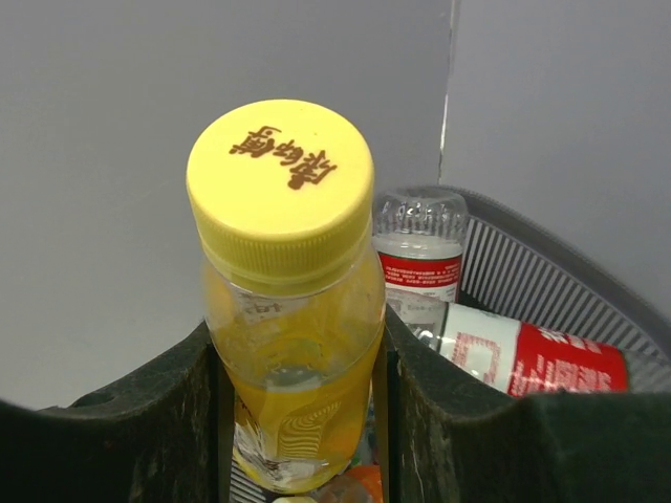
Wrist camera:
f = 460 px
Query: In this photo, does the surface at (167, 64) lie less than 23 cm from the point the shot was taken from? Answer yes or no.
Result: no
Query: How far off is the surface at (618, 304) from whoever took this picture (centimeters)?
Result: Somewhere near 26.9 cm.
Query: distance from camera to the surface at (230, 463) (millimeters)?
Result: The surface at (230, 463) sits about 117 mm away.
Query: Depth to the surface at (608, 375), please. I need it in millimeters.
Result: Maybe 231 mm.
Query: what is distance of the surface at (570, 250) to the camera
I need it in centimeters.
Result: Maybe 28.6 cm.
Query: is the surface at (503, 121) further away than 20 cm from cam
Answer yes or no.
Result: yes
